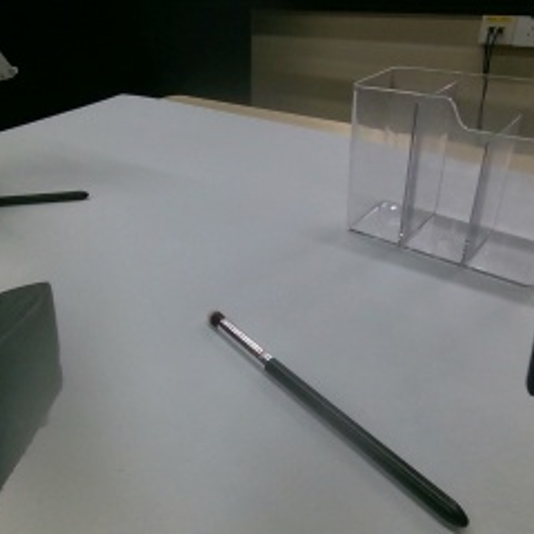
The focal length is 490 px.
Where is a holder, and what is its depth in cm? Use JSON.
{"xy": [470, 141], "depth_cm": 26.0}
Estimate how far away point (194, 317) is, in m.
0.274
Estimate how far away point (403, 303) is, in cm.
27.3
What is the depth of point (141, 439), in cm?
20.7
